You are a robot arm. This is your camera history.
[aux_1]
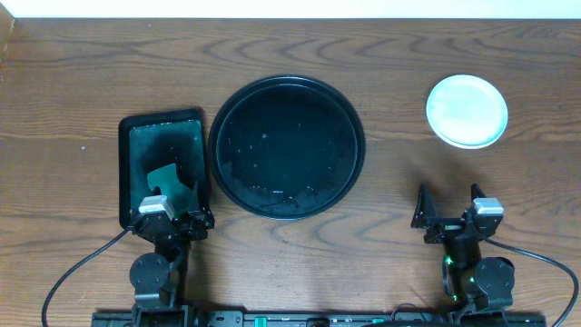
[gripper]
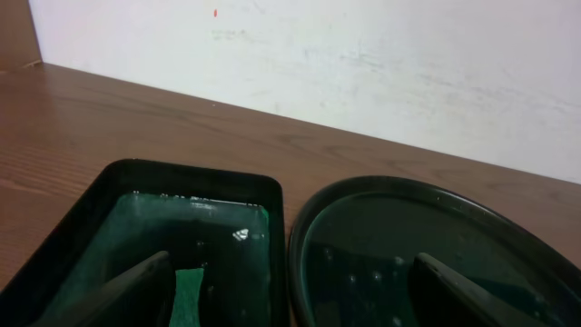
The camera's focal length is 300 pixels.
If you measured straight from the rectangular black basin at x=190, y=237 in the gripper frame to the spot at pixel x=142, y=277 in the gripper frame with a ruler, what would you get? About 23.7 centimetres.
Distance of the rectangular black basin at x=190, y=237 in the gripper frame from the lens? About 30.0 centimetres.
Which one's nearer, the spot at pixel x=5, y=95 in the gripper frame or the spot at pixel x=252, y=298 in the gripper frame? The spot at pixel x=252, y=298 in the gripper frame.
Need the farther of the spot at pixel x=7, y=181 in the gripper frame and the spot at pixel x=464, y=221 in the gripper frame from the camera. The spot at pixel x=464, y=221 in the gripper frame.
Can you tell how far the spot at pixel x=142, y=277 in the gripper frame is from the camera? About 7.6 centimetres.
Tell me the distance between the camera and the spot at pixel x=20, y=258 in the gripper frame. About 25.0 centimetres.
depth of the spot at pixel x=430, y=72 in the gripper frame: About 54.8 centimetres.
